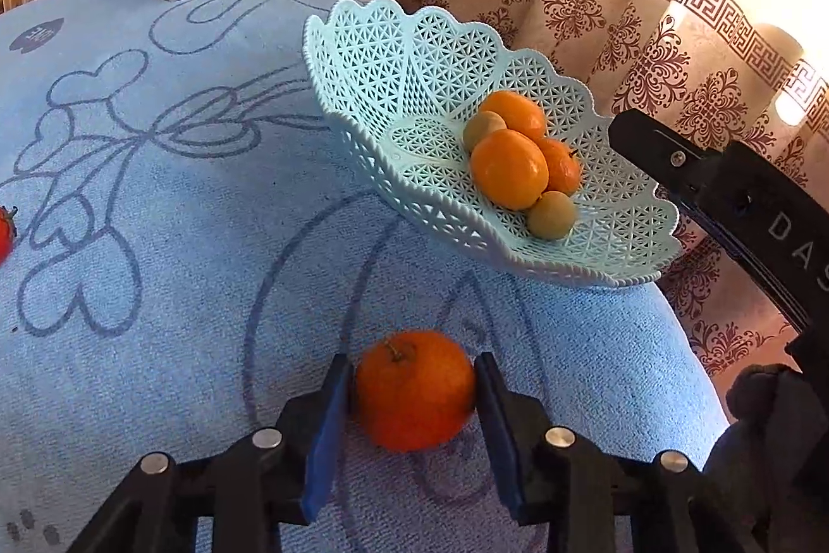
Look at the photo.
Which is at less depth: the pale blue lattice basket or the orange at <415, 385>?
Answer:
orange
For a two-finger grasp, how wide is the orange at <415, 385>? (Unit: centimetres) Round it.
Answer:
3
